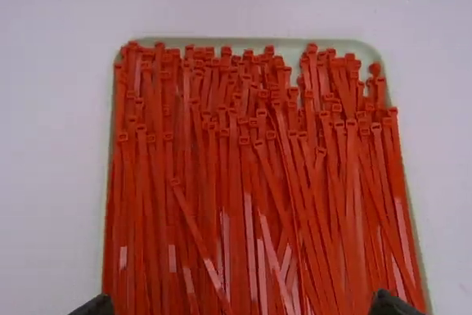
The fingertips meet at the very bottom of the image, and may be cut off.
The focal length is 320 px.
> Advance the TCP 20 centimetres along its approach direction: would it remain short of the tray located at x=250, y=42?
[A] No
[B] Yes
B
